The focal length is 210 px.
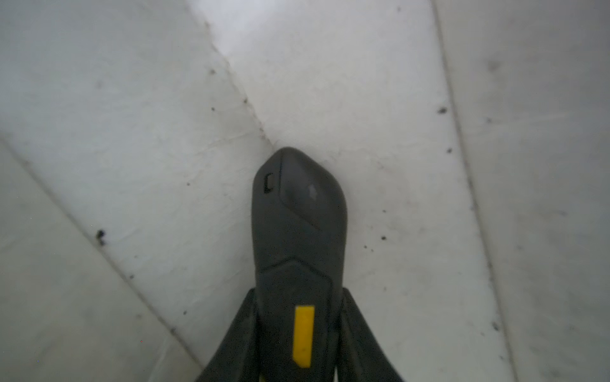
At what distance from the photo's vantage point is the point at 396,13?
7.9 centimetres

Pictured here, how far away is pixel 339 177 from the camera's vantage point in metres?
0.090

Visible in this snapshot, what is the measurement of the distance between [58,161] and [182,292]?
0.217 ft

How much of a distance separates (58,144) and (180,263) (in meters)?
0.060

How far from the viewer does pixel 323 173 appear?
74 mm

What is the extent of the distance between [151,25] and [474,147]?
13.2 centimetres

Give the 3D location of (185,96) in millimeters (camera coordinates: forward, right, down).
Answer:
(79, -43, -29)

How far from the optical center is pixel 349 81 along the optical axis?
0.083 metres

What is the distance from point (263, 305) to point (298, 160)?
4.8 cm

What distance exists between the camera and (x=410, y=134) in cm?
8.9

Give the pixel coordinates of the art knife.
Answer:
[298, 215]

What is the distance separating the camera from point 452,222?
98mm

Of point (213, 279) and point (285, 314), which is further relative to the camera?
point (213, 279)

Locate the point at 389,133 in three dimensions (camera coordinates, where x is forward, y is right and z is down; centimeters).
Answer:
(8.8, 3.6, -1.9)

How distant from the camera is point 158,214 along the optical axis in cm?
8.5

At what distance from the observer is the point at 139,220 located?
85mm
